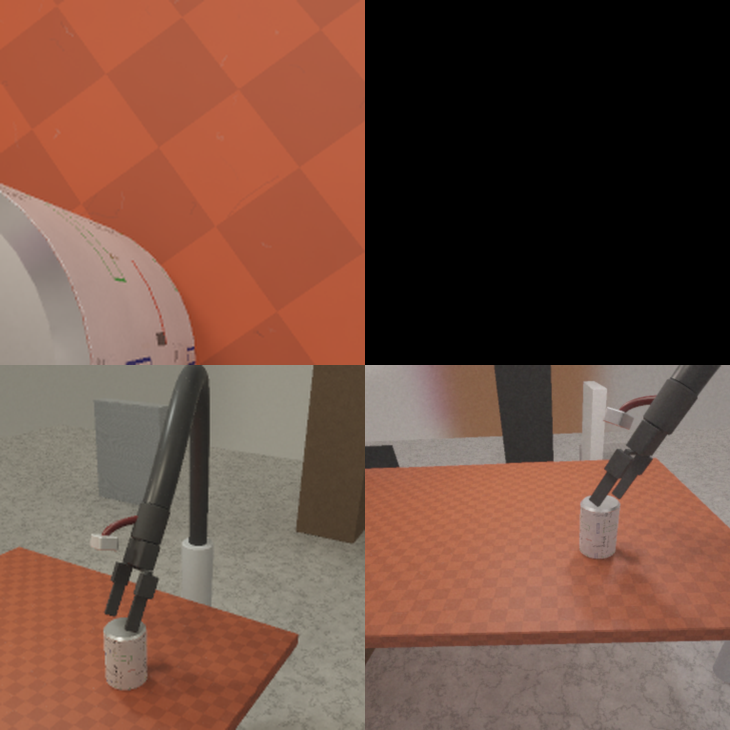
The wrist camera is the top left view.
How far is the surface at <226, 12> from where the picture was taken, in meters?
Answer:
0.239 meters
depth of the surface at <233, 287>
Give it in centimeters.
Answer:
22.7 centimeters
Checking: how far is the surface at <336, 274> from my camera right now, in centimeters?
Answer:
22.4 centimeters
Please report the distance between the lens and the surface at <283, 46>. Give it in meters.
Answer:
0.235 meters
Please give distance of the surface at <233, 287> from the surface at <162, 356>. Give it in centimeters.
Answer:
5.4 centimeters
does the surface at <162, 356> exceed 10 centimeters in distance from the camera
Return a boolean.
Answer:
True
